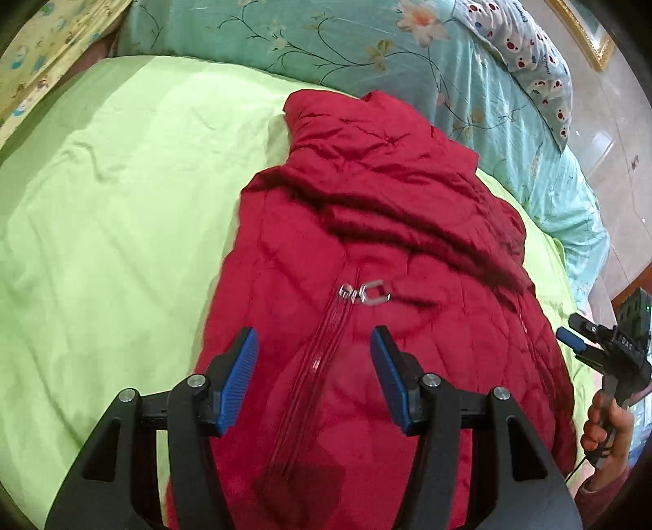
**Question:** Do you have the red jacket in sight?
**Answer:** Yes

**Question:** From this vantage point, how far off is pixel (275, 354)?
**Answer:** Roughly 14.4 cm

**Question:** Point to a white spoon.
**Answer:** Not in the image

